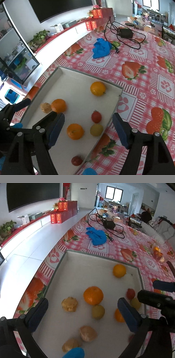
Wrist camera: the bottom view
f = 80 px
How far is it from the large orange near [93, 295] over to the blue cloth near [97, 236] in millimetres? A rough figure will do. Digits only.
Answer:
271
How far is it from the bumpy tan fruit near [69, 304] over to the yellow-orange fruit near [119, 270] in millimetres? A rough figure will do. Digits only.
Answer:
141
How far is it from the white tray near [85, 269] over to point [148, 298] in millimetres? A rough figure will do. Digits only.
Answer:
165
